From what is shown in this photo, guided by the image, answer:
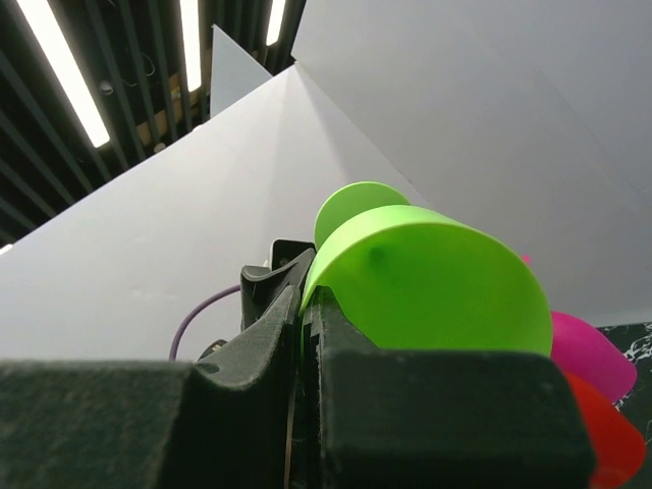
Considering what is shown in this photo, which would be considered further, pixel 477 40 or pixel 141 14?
pixel 141 14

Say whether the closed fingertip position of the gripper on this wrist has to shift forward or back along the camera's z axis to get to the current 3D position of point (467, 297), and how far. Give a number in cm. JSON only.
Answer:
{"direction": "forward", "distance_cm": 2.1}

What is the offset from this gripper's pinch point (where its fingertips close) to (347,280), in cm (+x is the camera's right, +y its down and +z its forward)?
(1.8, -0.2, 3.9)

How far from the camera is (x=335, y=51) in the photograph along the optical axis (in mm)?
925

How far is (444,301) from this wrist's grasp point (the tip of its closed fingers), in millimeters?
68

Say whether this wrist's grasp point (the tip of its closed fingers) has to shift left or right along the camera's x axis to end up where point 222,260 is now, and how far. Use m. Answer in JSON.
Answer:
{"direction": "left", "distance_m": 0.215}

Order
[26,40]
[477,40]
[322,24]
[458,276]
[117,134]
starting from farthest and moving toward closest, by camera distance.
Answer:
[117,134] → [26,40] → [322,24] → [477,40] → [458,276]

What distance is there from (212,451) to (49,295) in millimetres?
889

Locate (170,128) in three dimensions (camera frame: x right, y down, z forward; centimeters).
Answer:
(-116.7, -89.4, 298.2)

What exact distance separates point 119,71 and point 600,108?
7.836 ft

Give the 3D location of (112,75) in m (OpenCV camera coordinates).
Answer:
(-1.179, -0.950, 2.184)

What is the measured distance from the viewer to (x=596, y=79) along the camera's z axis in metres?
0.59

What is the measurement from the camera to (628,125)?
0.60 m

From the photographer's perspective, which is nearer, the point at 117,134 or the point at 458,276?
the point at 458,276

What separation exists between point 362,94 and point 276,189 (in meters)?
0.31

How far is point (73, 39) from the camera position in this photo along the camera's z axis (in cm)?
187.4

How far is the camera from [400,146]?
96.8 cm

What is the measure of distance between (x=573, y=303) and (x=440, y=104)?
528mm

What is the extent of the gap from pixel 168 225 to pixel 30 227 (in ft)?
8.12

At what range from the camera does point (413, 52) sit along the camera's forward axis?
785 millimetres

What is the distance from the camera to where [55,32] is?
5.614 ft

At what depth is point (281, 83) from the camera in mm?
1000

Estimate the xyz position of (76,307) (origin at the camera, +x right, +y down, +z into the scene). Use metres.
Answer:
(-0.483, 0.114, 0.768)

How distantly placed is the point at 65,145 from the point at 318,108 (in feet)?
6.77

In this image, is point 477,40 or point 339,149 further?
point 339,149

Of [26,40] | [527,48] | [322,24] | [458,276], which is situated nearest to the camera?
[458,276]

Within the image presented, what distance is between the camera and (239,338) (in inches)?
3.59
